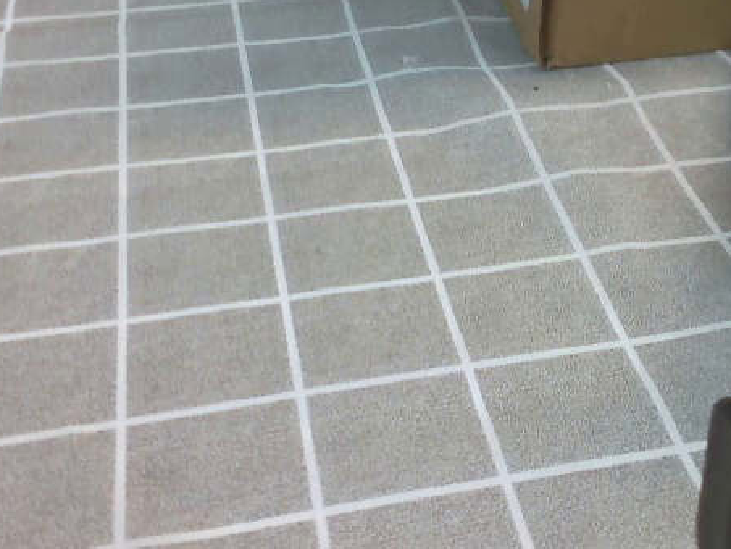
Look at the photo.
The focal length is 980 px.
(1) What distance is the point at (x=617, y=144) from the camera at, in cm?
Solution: ~35.6 centimetres
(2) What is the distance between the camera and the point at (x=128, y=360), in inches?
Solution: ~11.2 inches
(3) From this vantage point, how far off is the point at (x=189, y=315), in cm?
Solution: ~29.8 centimetres
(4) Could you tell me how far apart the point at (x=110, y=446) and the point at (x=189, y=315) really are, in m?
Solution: ~0.050 metres
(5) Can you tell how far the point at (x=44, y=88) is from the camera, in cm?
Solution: ~39.4 centimetres
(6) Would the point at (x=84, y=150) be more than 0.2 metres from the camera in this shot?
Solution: yep
